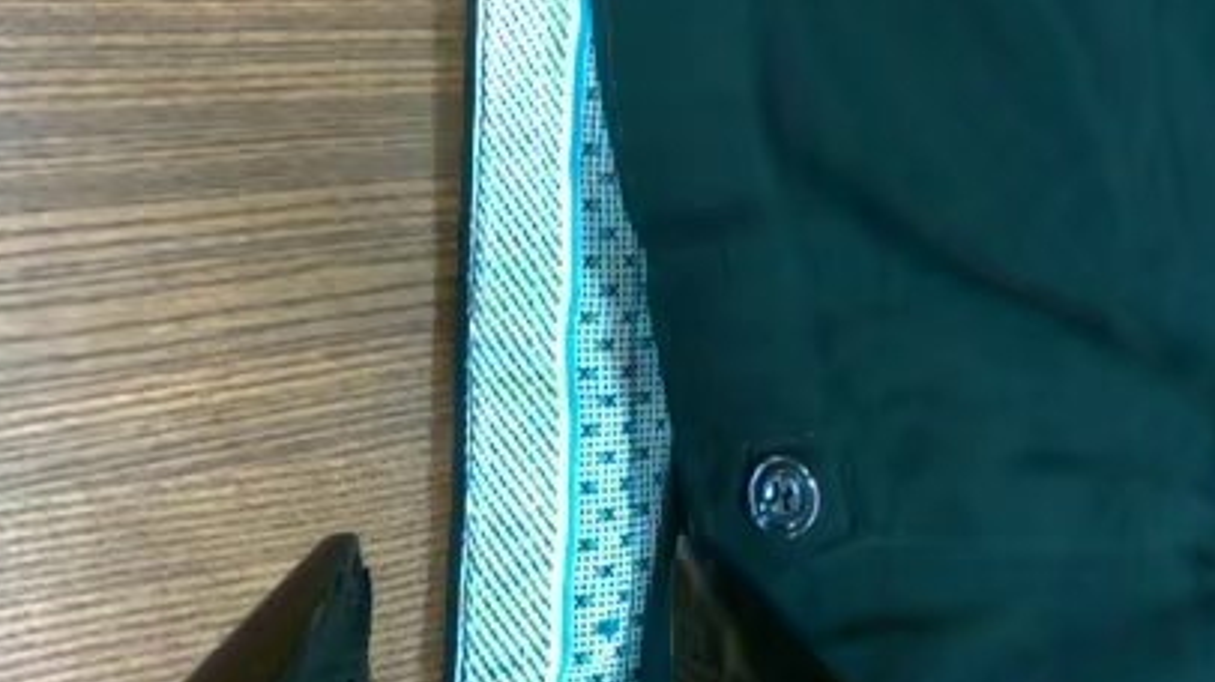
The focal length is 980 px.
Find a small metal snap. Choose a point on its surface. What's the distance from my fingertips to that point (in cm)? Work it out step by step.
Where the fingertips would meet: at (519, 582), depth: about 9.5 cm
Small metal snap: at (785, 492), depth: about 18.4 cm
Ahead = object depth - fingertip depth = 18.4 - 9.5 = 8.9 cm
Right of the fingertips: about 5.0 cm
Down from the fingertips: about 1.4 cm
Total distance = sqrt(ahead^2 + right^2 + down^2) = sqrt(8.9^2 + 5.0^2 + 1.4^2) = 10.3 cm
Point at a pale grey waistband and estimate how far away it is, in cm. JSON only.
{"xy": [543, 267], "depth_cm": 17.0}
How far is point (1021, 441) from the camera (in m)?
0.211
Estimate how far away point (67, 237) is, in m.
0.142
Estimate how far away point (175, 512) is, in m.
0.147
